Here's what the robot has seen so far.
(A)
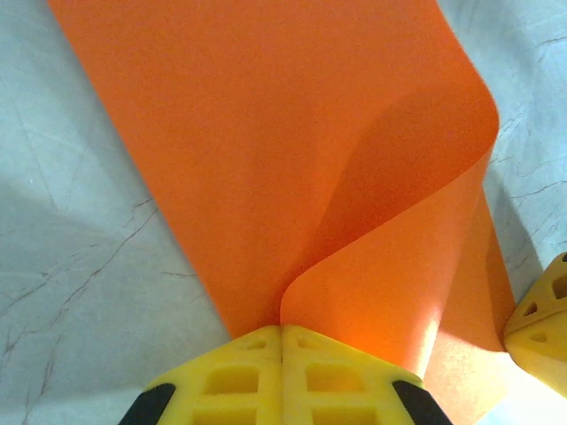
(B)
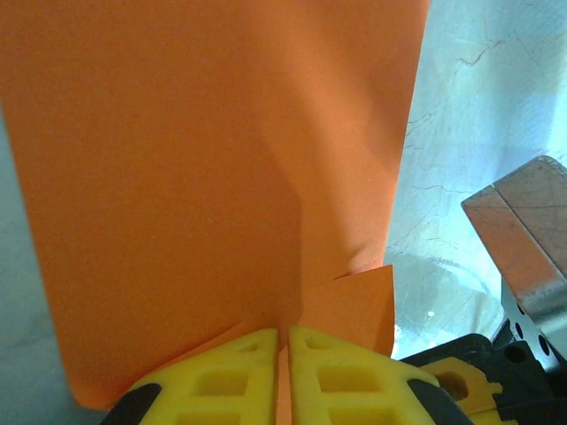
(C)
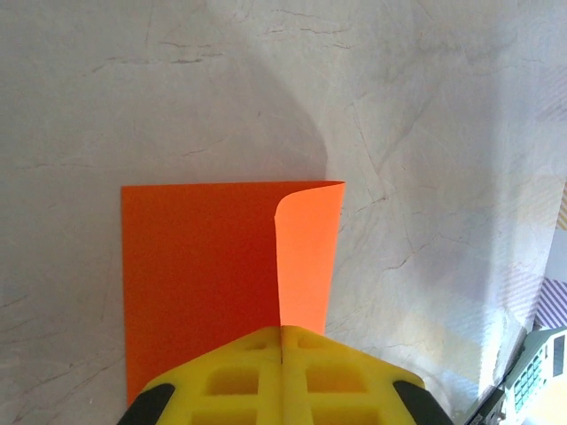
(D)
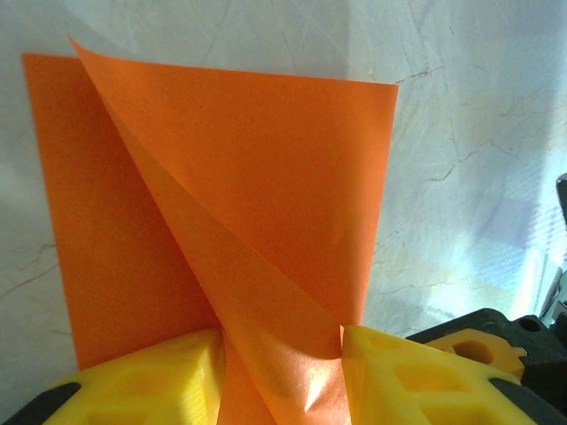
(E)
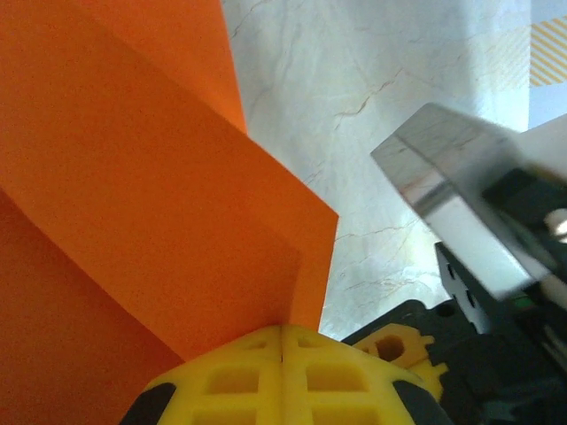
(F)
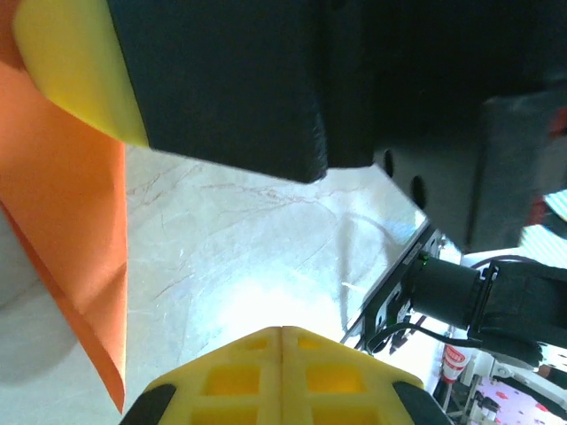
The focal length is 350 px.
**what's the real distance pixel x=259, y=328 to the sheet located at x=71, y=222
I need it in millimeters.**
The distance of pixel x=259, y=328 from the sheet located at x=71, y=222 is about 114 mm.

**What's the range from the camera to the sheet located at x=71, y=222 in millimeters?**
As far as I can tell, the sheet located at x=71, y=222 is 95 mm from the camera.

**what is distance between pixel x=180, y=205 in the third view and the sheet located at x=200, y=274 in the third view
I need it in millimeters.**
Between pixel x=180, y=205 in the third view and the sheet located at x=200, y=274 in the third view, the distance is 24 mm.

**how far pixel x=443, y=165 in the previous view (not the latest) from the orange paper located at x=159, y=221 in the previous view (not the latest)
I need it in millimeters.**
A straight line from pixel x=443, y=165 in the previous view (not the latest) to the orange paper located at x=159, y=221 in the previous view (not the latest) would be 58 mm long.

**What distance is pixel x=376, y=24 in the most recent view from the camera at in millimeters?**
Along the camera's viewing axis, pixel x=376, y=24 in the most recent view is 60 mm out.

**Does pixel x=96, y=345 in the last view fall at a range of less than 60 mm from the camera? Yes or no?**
No.

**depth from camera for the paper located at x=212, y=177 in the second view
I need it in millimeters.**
The camera is separated from the paper located at x=212, y=177 in the second view by 69 mm.

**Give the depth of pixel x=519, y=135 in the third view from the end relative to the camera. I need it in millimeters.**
Pixel x=519, y=135 in the third view from the end has a depth from the camera of 221 mm.

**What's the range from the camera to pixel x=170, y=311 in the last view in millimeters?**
The estimated depth of pixel x=170, y=311 in the last view from the camera is 131 mm.

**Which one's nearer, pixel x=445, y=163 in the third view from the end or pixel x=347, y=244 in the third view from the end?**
Weighing pixel x=445, y=163 in the third view from the end against pixel x=347, y=244 in the third view from the end for camera distance, the nearer is pixel x=347, y=244 in the third view from the end.

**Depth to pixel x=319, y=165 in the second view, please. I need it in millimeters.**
Measured from the camera, pixel x=319, y=165 in the second view is 91 mm away.

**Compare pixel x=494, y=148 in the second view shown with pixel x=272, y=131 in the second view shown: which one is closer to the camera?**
Out of pixel x=494, y=148 in the second view shown and pixel x=272, y=131 in the second view shown, closest to the camera is pixel x=272, y=131 in the second view shown.

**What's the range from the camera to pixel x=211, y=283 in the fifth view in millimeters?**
The distance from the camera to pixel x=211, y=283 in the fifth view is 70 mm.

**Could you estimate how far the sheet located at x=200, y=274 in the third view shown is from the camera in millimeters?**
Looking through the camera, the sheet located at x=200, y=274 in the third view shown is about 115 mm away.

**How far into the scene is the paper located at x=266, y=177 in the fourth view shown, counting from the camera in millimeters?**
The z-distance from the camera to the paper located at x=266, y=177 in the fourth view shown is 89 mm.

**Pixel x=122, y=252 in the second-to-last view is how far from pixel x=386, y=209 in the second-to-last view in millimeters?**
Pixel x=122, y=252 in the second-to-last view lies at a distance from pixel x=386, y=209 in the second-to-last view of about 141 mm.

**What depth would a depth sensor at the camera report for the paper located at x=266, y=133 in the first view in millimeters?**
Looking through the camera, the paper located at x=266, y=133 in the first view is about 85 mm away.

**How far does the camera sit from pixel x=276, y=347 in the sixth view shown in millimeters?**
The distance between the lens and pixel x=276, y=347 in the sixth view shown is 77 mm.

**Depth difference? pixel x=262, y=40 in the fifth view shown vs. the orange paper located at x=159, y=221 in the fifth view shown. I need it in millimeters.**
Taking the orange paper located at x=159, y=221 in the fifth view shown as the reference, pixel x=262, y=40 in the fifth view shown is farther away by 41 mm.

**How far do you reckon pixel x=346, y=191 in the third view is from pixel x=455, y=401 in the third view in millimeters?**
A string stretched from pixel x=346, y=191 in the third view to pixel x=455, y=401 in the third view would measure 315 mm.

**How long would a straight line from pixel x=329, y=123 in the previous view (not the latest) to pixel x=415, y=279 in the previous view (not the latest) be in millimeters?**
In the real scene, pixel x=329, y=123 in the previous view (not the latest) and pixel x=415, y=279 in the previous view (not the latest) are separated by 125 mm, point to point.

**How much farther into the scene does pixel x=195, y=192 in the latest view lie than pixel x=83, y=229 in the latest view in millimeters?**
The depth of pixel x=195, y=192 in the latest view minus the depth of pixel x=83, y=229 in the latest view comes out to 30 mm.

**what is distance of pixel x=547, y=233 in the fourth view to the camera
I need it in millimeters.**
The camera is separated from pixel x=547, y=233 in the fourth view by 354 mm.

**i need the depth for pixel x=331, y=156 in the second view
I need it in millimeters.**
Looking through the camera, pixel x=331, y=156 in the second view is about 94 mm away.

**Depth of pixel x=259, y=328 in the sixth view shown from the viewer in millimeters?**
The camera depth at pixel x=259, y=328 in the sixth view shown is 181 mm.

